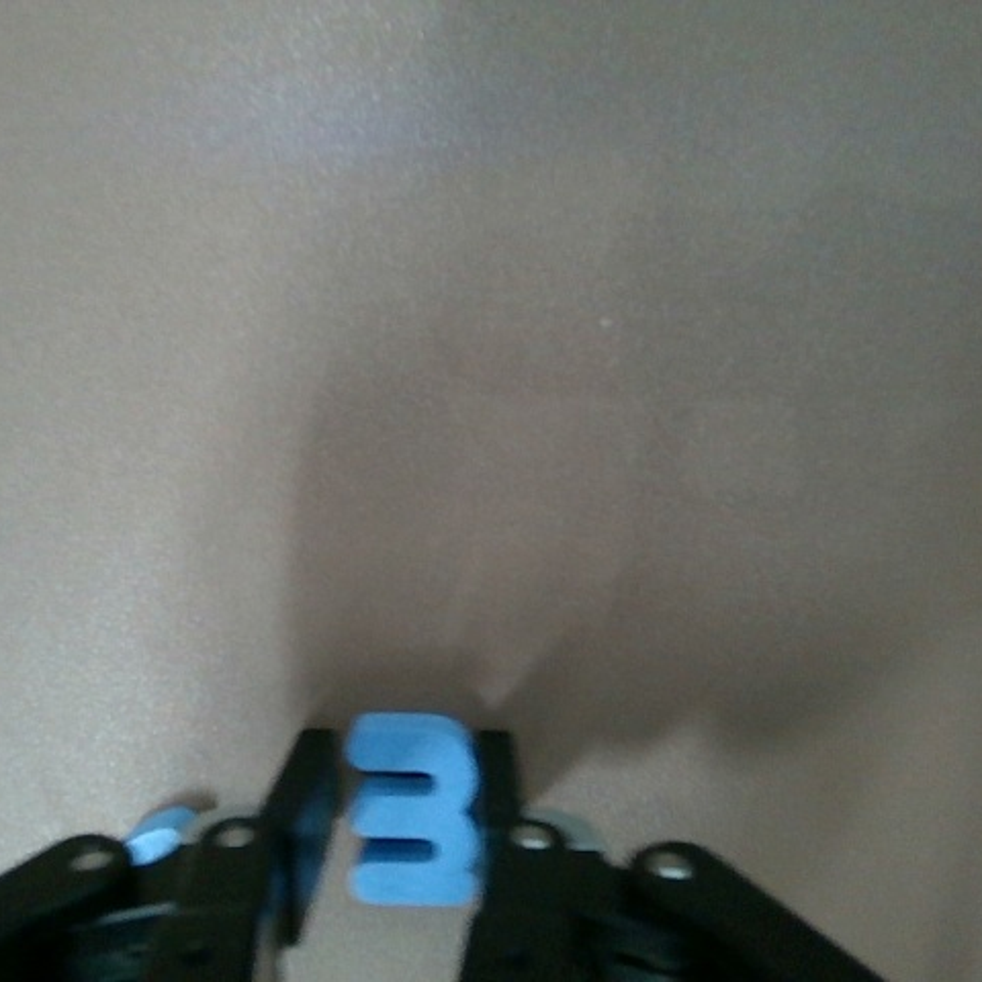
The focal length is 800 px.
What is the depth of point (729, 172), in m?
0.135
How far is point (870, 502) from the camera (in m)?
0.144
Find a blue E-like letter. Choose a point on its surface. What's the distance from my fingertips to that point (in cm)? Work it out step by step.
Where the fingertips would meet: at (404, 799), depth ~ 16.4 cm
Blue E-like letter: at (414, 802), depth ~ 14.3 cm
Forward = object depth - fingertip depth = 14.3 - 16.4 = -2.1 cm
Right of the fingertips ~ 0.3 cm
Down from the fingertips ~ -0.8 cm
Straight-line distance = sqrt(forward**2 + right**2 + down**2) = sqrt((-2.1)**2 + 0.3**2 + (-0.8)**2) = 2.3 cm
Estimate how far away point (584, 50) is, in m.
0.132
